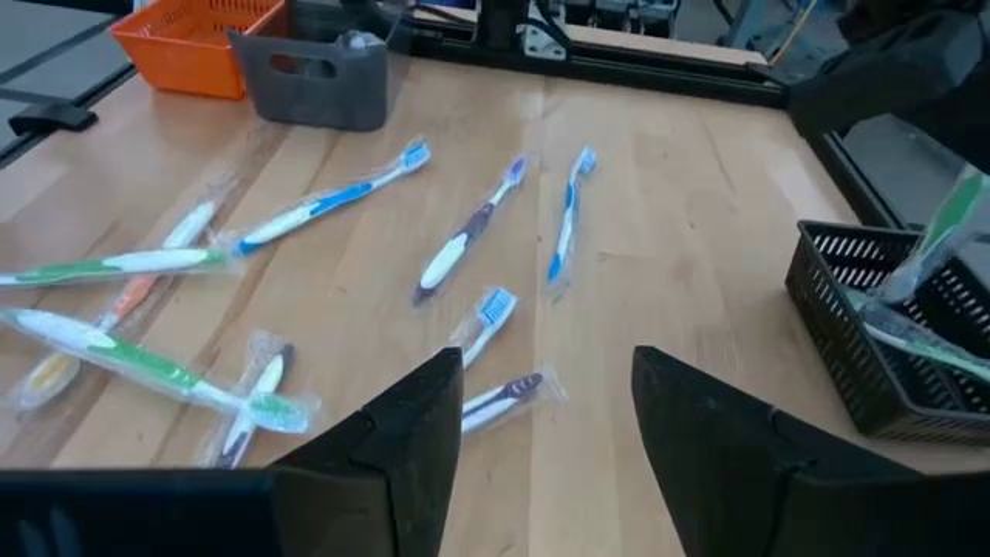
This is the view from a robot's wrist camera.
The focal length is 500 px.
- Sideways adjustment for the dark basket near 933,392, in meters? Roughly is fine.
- right 0.26 m
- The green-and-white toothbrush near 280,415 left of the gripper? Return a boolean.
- true
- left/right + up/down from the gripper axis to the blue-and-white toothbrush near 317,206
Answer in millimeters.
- left 149 mm, down 25 mm
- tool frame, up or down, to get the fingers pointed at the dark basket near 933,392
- down
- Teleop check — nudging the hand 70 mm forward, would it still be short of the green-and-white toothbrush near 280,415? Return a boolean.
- true
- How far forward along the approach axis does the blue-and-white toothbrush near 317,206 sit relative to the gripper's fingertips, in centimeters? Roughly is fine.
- approximately 28 cm
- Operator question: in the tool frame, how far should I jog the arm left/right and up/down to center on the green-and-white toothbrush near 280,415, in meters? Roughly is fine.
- left 0.12 m, down 0.09 m
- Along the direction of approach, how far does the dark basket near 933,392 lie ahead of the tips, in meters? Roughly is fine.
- approximately 0.17 m
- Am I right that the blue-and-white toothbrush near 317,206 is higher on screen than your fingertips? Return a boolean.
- true
